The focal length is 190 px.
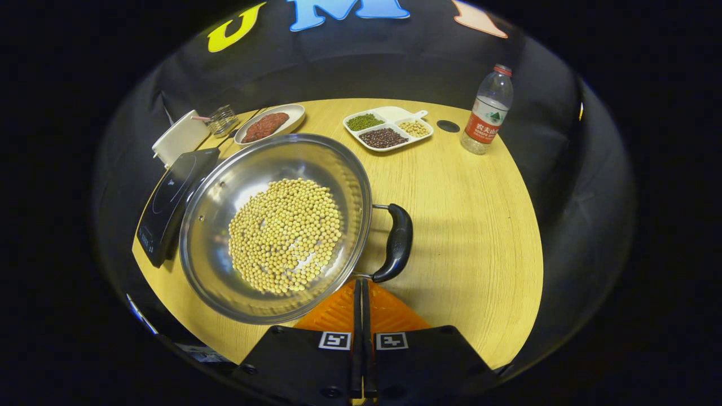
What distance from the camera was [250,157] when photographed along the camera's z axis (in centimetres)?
24.2

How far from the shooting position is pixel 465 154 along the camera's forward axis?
0.948ft

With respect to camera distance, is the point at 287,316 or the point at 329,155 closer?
the point at 287,316

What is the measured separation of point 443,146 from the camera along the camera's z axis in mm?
305

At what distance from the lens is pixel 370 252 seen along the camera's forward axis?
20.6cm

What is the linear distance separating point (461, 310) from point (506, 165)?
306mm

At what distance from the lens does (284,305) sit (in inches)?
5.93

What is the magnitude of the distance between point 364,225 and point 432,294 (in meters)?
0.123

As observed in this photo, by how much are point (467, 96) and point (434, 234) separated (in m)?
0.500

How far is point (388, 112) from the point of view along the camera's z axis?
372 millimetres

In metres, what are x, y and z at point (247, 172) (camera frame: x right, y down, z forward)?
(-0.187, -0.064, 0.250)

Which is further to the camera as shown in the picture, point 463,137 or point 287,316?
point 463,137

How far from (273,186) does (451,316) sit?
1.043ft

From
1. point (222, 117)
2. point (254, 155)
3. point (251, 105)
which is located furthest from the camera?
point (251, 105)

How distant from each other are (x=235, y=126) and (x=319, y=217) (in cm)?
58.7

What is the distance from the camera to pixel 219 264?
0.185 meters

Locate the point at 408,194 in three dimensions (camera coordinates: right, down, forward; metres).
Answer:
(0.066, -0.021, 0.251)

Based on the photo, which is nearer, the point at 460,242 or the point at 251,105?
the point at 460,242

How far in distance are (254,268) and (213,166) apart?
32.8cm

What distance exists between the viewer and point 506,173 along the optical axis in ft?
0.837

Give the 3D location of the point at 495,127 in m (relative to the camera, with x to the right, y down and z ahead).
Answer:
(0.230, -0.157, 0.221)

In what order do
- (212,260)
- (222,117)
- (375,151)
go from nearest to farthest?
(212,260), (375,151), (222,117)

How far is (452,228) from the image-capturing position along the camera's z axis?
0.214m
